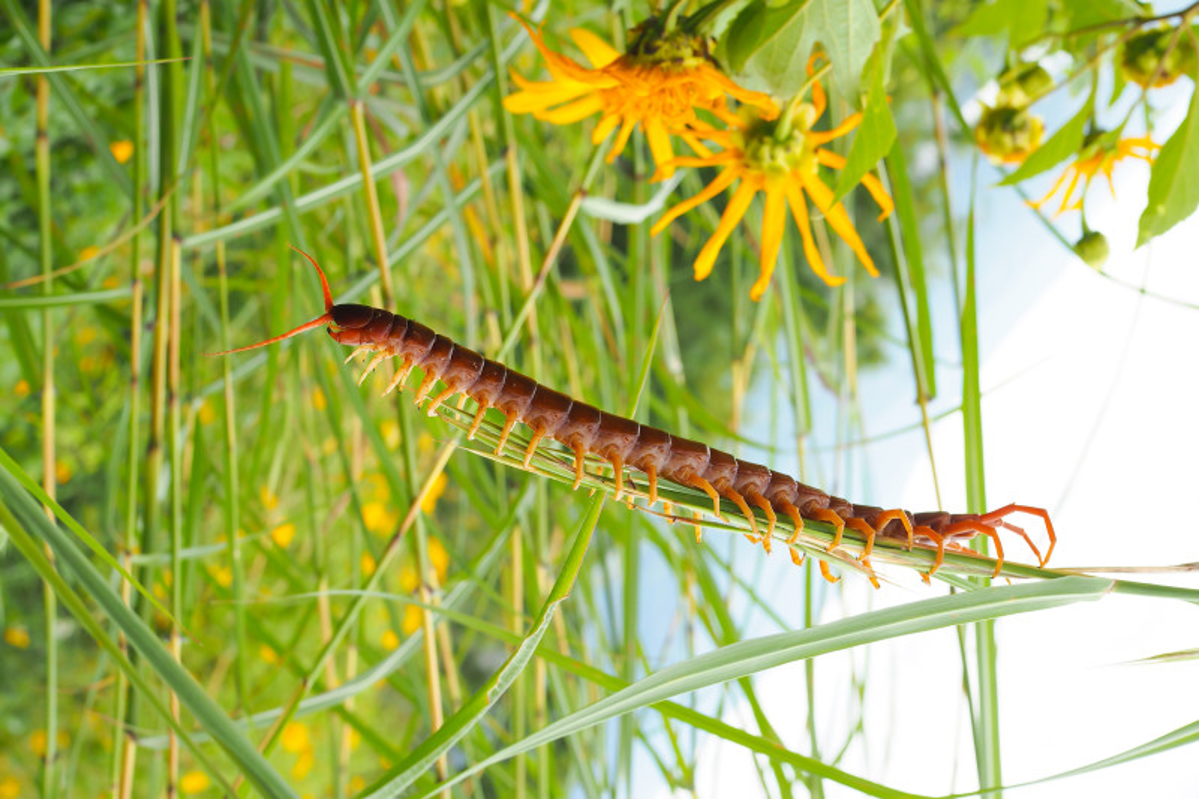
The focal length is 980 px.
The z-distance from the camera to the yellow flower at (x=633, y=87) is 223 millimeters.
